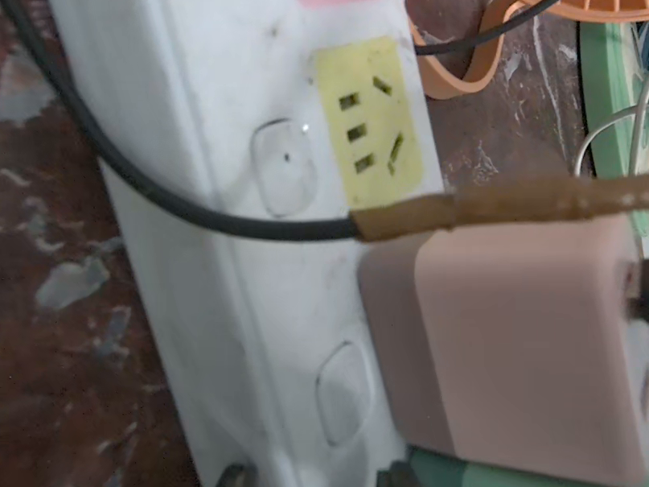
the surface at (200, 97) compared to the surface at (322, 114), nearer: The surface at (200, 97).
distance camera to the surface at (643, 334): 98 mm.
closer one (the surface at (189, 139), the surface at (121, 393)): The surface at (189, 139).
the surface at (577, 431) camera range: 95 mm.
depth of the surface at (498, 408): 102 mm.
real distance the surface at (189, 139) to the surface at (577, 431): 78 mm.
